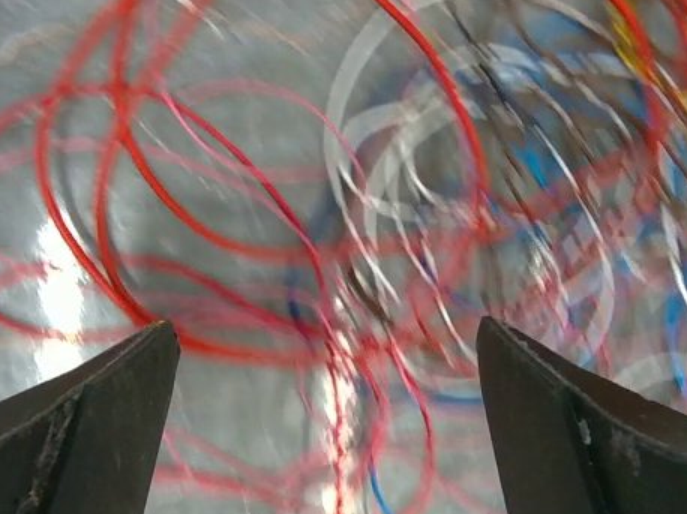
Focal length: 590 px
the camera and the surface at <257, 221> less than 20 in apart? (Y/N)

Y

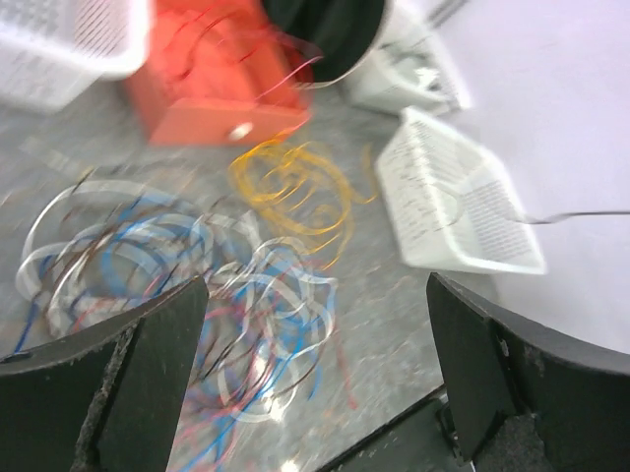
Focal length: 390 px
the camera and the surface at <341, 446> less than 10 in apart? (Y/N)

N

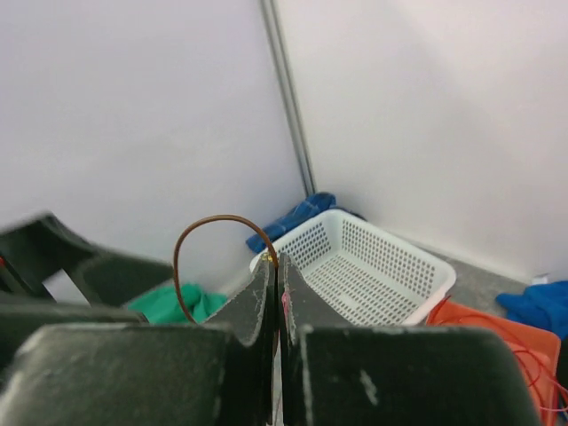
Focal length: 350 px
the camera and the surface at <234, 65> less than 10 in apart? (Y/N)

N

